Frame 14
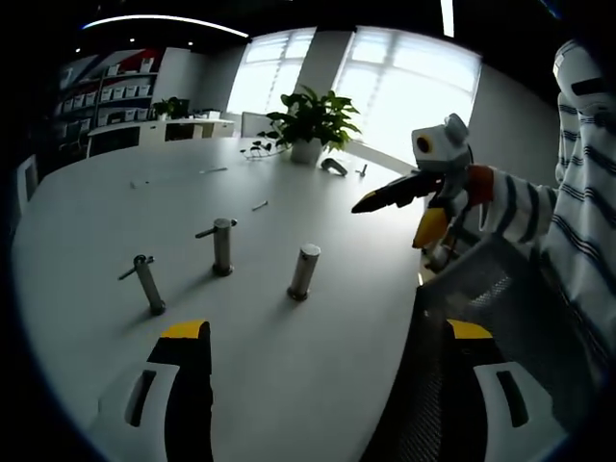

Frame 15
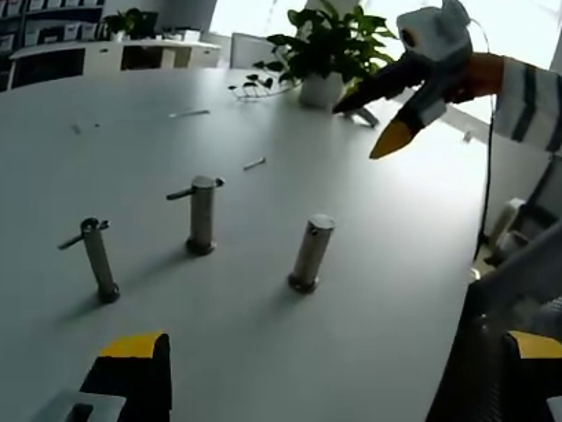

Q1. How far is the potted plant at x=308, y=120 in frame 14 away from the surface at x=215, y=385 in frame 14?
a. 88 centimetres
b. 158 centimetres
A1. a

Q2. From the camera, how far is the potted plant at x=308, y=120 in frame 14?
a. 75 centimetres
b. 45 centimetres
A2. a

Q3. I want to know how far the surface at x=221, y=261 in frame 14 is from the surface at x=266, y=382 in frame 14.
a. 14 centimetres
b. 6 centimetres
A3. a

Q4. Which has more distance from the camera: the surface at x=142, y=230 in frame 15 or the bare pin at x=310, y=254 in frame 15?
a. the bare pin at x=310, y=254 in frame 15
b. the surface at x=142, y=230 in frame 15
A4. b

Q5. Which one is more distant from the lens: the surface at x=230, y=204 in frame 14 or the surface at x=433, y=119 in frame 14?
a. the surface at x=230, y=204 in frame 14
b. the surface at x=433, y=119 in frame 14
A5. b

